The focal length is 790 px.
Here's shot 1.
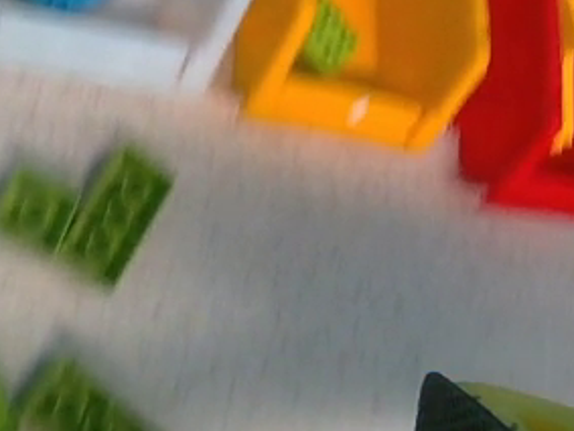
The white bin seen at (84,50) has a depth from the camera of 338 millimetres.
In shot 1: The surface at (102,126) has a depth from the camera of 381 millimetres.
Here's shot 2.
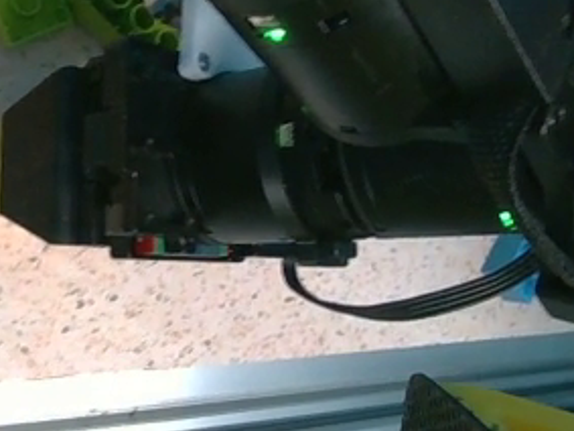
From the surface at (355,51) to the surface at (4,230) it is 217 millimetres.
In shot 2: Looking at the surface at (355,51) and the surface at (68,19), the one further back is the surface at (68,19).
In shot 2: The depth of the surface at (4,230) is 324 millimetres.
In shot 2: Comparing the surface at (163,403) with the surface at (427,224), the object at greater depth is the surface at (163,403).
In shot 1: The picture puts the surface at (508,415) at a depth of 83 millimetres.
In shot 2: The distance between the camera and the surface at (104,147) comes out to 233 millimetres.
